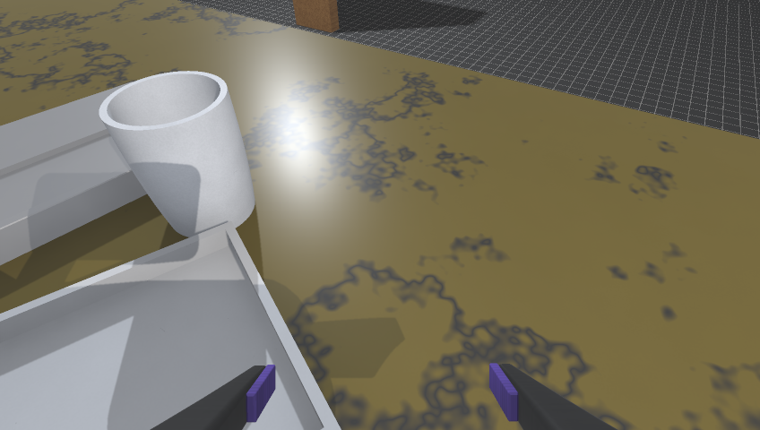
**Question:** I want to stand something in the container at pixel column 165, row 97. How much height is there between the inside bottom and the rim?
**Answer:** 6.6 centimeters.

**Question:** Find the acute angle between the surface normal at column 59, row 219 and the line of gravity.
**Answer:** 90 degrees.

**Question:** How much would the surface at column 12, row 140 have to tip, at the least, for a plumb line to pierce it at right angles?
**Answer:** 0 degrees.

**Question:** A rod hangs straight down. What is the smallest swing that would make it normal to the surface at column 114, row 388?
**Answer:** 0 degrees.

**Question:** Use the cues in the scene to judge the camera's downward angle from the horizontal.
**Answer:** 45 degrees.

